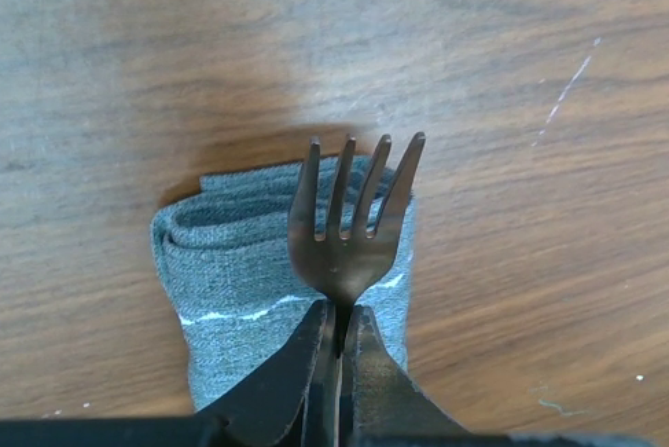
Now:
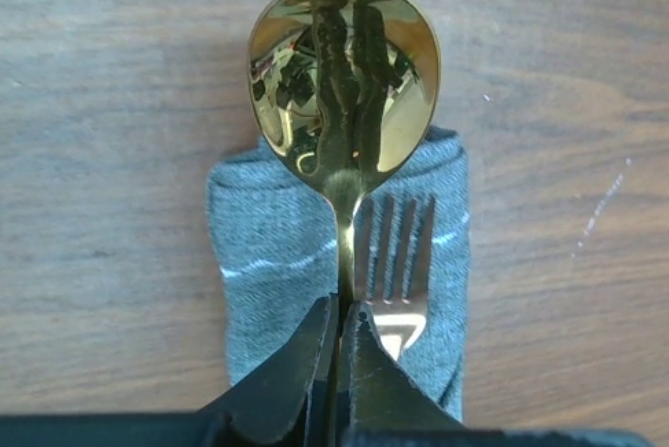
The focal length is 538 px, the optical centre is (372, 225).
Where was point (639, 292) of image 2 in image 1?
[597, 179]
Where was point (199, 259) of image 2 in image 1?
[132, 167]
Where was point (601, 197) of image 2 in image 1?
[566, 82]
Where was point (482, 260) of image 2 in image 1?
[441, 153]
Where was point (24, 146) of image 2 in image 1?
out of view
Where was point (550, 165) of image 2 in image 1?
[514, 48]
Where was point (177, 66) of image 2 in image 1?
out of view
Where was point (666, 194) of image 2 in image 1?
[633, 77]
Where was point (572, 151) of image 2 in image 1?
[538, 32]
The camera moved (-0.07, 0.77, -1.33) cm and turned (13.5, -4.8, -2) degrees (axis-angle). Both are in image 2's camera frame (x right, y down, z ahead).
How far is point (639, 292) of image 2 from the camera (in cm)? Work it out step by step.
In image 1: (597, 179)
Lens distortion: small
Corrected for the turn = (597, 179) rotated by (-13.5, 4.8, 2) degrees = (654, 316)
Shift in y = 316 - 292 = 24 px
Pixels from centre = 316 - 225 = 91 px
Depth = (focal length × move down - pixels from centre × move ahead) / shift = (538 × 0.77 - 91 × (-1.33)) / 24 = (414.26 - (-121.03)) / 24 = 535.29 / 24 = 22.3 cm
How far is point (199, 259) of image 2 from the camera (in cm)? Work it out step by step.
In image 1: (132, 167)
Lens distortion: small
Corrected for the turn = (132, 167) rotated by (-13.5, 4.8, 2) degrees = (184, 287)
Shift in y = 287 - 259 = 28 px
Pixels from centre = 287 - 225 = 62 px
Depth = (focal length × move down - pixels from centre × move ahead) / shift = (538 × 0.77 - 62 × (-1.33)) / 28 = (414.26 - (-82.46)) / 28 = 496.72 / 28 = 17.7 cm
